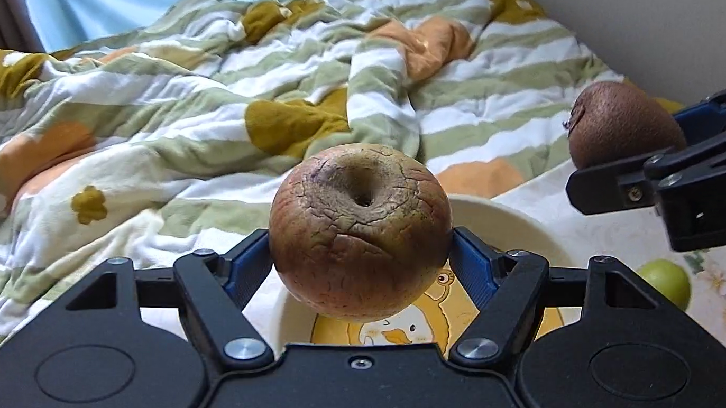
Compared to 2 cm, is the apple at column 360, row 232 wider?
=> yes
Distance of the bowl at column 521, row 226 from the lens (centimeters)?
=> 23.8 cm
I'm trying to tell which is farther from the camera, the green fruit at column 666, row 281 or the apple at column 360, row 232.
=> the green fruit
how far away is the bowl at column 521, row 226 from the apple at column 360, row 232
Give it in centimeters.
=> 16.7 cm
